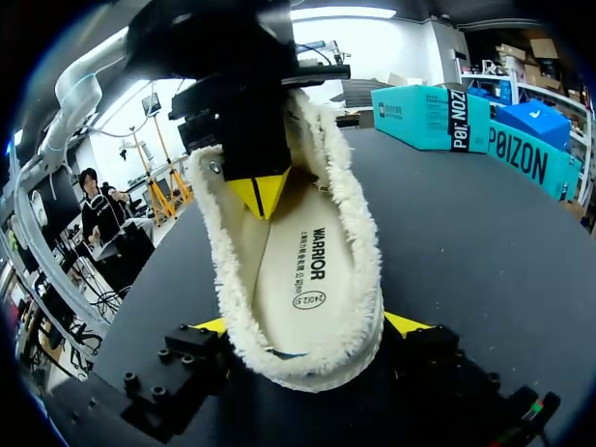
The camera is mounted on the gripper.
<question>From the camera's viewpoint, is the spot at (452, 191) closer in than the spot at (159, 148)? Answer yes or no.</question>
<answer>yes</answer>
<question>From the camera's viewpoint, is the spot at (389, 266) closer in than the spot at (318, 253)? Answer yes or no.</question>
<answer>no</answer>
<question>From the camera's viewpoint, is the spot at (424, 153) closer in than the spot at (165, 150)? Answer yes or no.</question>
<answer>yes</answer>
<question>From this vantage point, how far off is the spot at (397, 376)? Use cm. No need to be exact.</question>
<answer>6</answer>
